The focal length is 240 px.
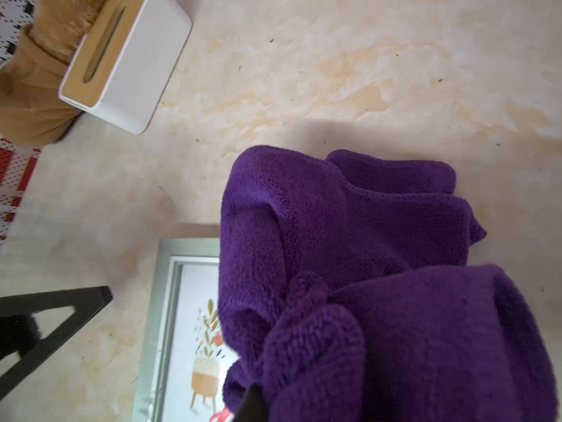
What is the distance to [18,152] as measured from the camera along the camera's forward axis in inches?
19.92

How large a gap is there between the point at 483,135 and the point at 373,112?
0.272ft

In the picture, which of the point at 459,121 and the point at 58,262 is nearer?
the point at 459,121

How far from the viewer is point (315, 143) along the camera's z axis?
22.3 cm

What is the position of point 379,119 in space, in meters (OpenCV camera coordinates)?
(0.086, -0.074, 0.200)

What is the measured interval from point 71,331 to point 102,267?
171mm

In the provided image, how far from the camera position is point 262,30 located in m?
0.290

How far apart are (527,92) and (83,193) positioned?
1.764 ft

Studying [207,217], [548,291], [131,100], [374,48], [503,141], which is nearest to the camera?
[548,291]

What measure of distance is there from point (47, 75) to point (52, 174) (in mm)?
170

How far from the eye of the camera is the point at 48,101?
1.235 feet

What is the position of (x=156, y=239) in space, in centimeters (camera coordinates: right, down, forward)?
(-14.8, 3.1, 29.2)

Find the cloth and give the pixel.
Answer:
(357, 238)

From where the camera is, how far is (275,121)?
0.250 m

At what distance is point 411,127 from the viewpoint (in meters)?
0.187

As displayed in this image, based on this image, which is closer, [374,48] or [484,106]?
[484,106]

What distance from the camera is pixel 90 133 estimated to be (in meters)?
0.421

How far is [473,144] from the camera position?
0.544ft
